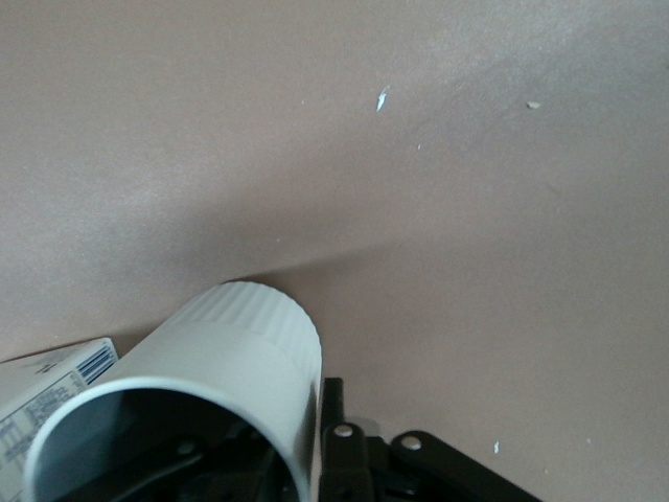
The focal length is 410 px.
Between the spot at (467, 301) and the cup seen at (225, 350), the nearer to the camera turns out to be the cup seen at (225, 350).
When the spot at (138, 332) and the spot at (36, 447) are compared by distance to the camera, the closer is the spot at (36, 447).
The spot at (604, 267) has a depth from the camera of 0.182 m.
The spot at (36, 447) and the cup seen at (225, 350) are 0.057 m apart.
